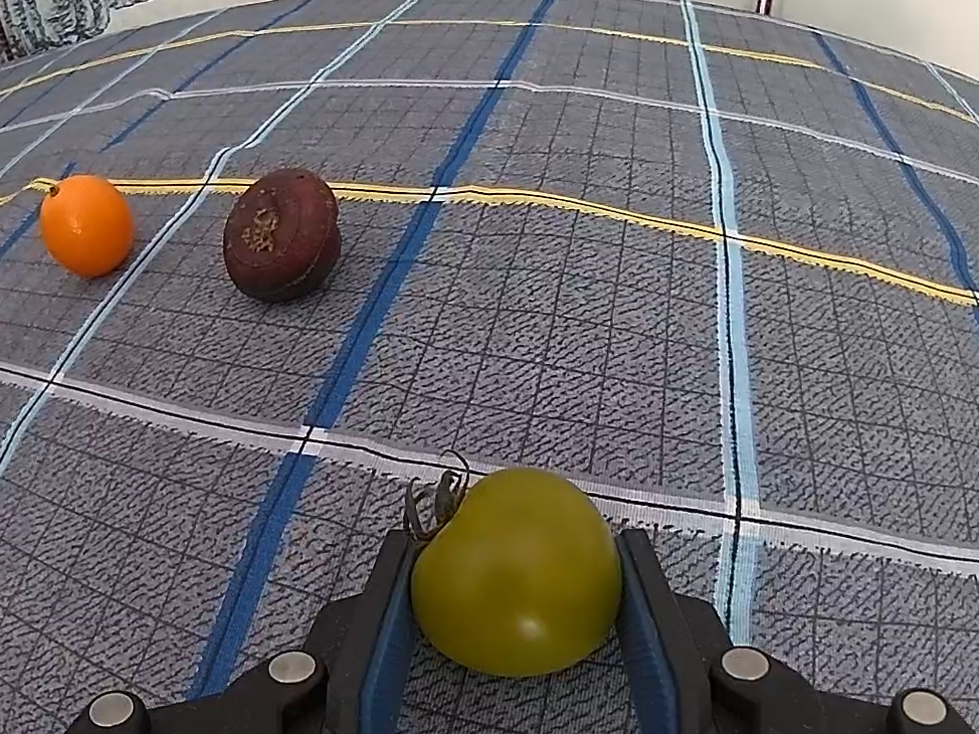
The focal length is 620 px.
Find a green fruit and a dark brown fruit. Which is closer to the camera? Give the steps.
Green fruit: at (520, 586), depth: about 9.5 cm
Dark brown fruit: at (279, 241), depth: about 16.7 cm
Comparison: 9.5 < 16.7
Closer: green fruit
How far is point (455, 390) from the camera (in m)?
0.159
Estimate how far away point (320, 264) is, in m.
0.173
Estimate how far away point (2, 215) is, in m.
0.230
